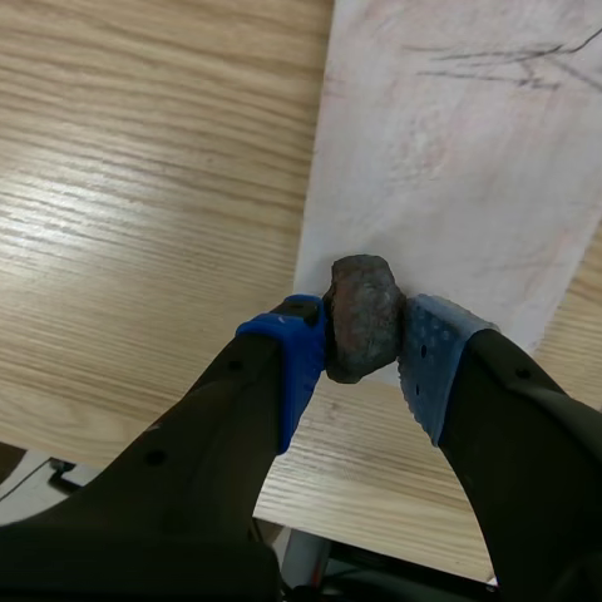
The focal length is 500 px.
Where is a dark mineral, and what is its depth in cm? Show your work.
Location: (363, 314)
Endpoints: (330, 319), (403, 319)
Size in the image = 403 - 330 = 73 px
Physical size ≈ 1.9 cm
Distance = focal length × physical size / size in the image = 500 × 1.9 / 73 = 13.0 cm
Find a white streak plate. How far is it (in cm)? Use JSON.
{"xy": [492, 176], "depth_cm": 9.9}
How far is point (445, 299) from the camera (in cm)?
11.8
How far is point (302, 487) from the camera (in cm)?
18.0
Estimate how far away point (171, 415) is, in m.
0.084
